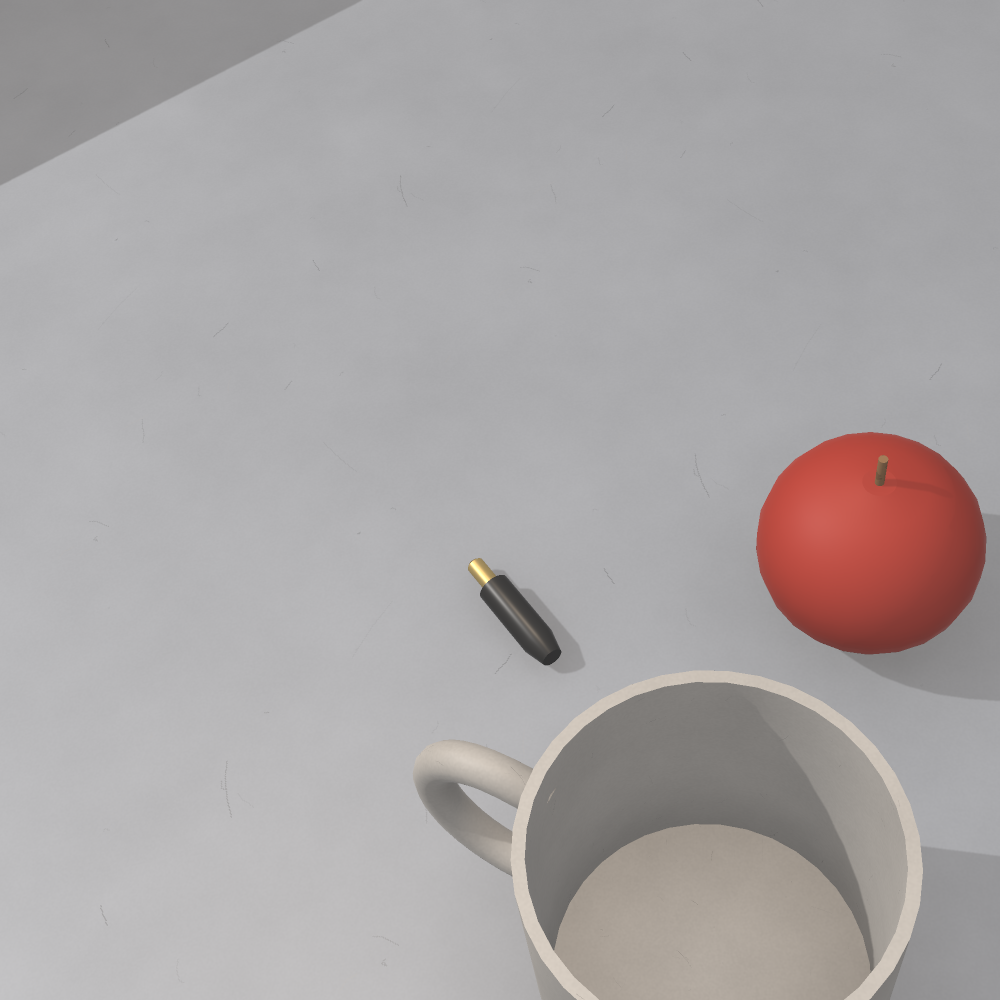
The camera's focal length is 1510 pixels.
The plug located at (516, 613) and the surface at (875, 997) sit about 7 inches from each other.
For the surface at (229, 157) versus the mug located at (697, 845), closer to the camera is the mug located at (697, 845).
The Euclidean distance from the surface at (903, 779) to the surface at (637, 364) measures 7 inches.
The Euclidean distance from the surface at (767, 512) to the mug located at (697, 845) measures 4 inches.
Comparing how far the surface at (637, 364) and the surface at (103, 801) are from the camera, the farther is the surface at (637, 364).
